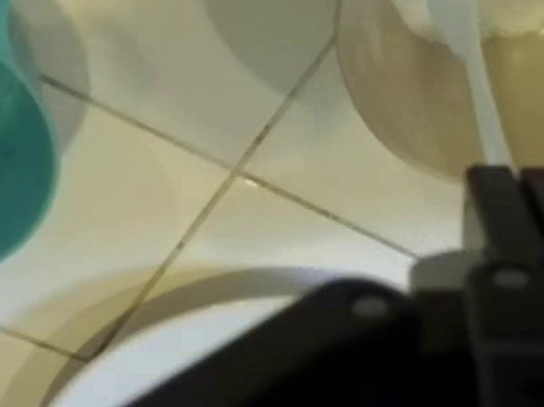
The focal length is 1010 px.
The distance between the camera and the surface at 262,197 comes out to 393 millimetres.
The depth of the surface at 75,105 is 360 millimetres.
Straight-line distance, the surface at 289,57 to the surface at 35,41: 87 millimetres.
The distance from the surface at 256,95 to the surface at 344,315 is 252 millimetres.
